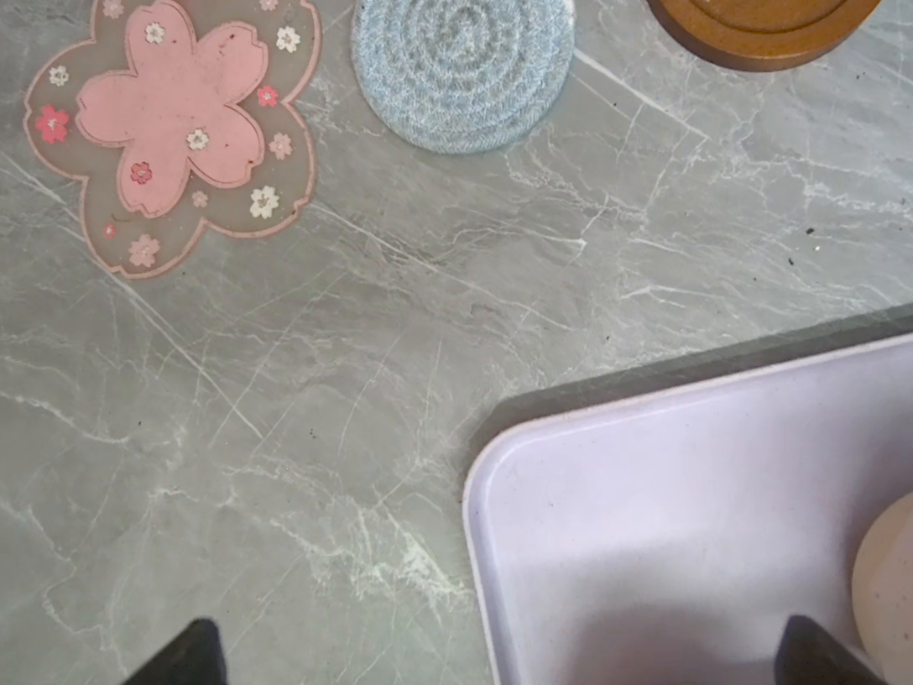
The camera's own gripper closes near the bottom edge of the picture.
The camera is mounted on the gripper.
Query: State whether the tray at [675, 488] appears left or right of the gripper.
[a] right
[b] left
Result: [a] right
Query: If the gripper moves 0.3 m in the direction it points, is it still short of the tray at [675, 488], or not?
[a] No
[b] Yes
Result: [a] No
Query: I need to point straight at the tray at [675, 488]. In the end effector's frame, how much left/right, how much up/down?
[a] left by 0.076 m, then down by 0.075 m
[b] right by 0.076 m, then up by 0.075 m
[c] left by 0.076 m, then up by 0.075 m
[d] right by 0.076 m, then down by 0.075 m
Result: [d] right by 0.076 m, then down by 0.075 m
